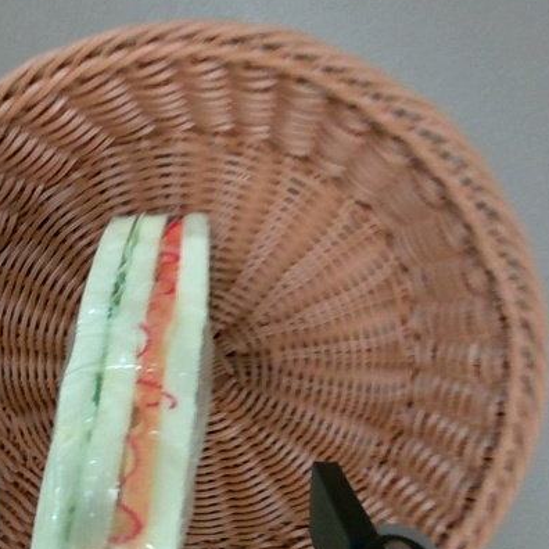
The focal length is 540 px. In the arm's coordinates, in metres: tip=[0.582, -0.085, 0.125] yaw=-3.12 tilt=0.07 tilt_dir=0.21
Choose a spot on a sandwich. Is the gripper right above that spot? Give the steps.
Sandwich: pixel (126, 408)
Where the gripper would land: (165, 436)
Offset right in the image ≈ -0.015 m
Offset up in the image ≈ 0.008 m
Image right, in the arm's axes = (cos(yaw), sin(yaw)) = (cos(-3.12), sin(-3.12)) = (-1.000, -0.022)
Image up, in the arm's axes = (-sin(yaw), cos(yaw)) = (0.022, -1.000)
Move = offset right × image right + offset up × image up = -0.015 × (-1.000, -0.022) + 0.008 × (0.022, -1.000) = (0.015, -0.008) m
Target = tip + move = (0.582, -0.085) + (0.015, -0.008) = (0.597, -0.093) m
Length of the move = √(0.015² + (-0.008)²) = 0.017 m
Lined up (within 0.02 m)? 0.017 < 0.02, so yes
